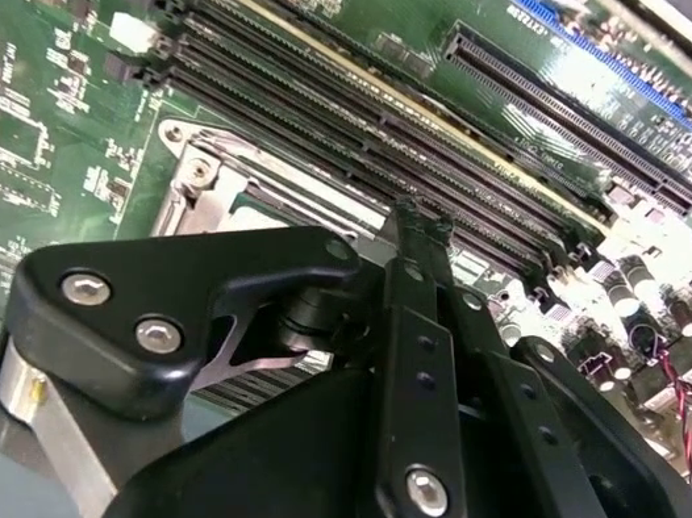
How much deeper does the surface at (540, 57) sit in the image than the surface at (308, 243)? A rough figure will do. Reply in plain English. Looks like 0.03 metres.
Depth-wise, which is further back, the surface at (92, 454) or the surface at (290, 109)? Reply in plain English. That would be the surface at (290, 109).
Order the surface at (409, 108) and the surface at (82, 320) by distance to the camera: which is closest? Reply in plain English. That would be the surface at (82, 320).
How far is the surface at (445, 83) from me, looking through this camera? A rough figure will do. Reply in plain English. Estimated at 0.15 metres.
